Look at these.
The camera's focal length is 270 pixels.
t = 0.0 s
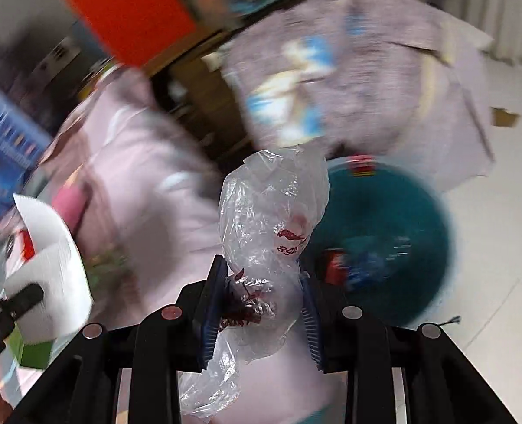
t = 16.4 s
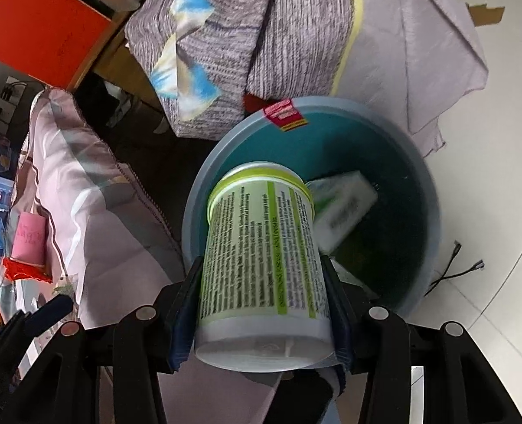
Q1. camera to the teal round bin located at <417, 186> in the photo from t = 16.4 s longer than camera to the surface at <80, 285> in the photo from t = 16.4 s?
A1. No.

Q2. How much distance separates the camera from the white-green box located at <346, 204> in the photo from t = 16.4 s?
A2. Roughly 246 millimeters from the viewpoint.

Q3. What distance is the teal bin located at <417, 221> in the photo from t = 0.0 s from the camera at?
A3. 323 millimeters, roughly.

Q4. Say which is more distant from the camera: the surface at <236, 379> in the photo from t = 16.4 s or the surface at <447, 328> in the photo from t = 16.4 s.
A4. The surface at <236, 379> in the photo from t = 16.4 s is further away.

